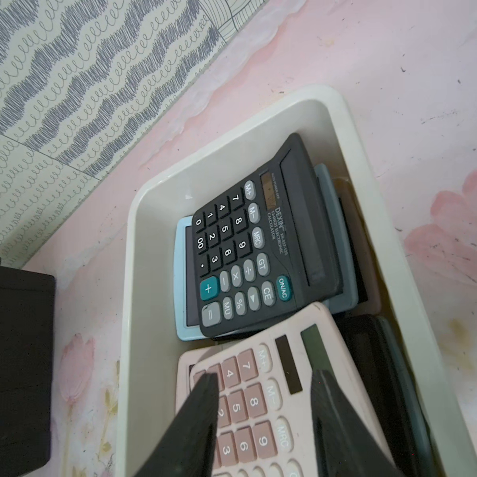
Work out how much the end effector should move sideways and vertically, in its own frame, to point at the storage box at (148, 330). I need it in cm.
left 10 cm, down 8 cm
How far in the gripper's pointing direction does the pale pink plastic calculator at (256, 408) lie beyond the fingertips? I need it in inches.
~2 in
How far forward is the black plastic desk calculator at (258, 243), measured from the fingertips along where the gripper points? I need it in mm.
~126 mm
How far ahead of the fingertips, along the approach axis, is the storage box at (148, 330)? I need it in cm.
~11 cm
